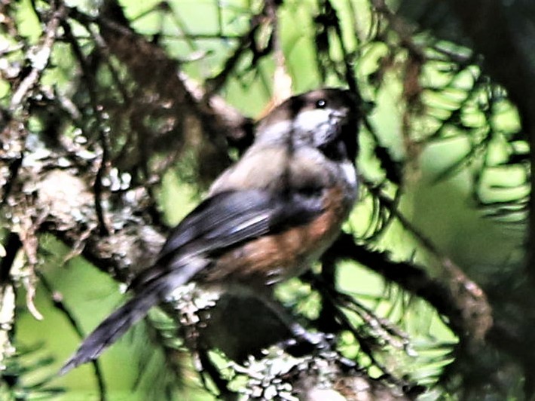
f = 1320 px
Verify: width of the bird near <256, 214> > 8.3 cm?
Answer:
No
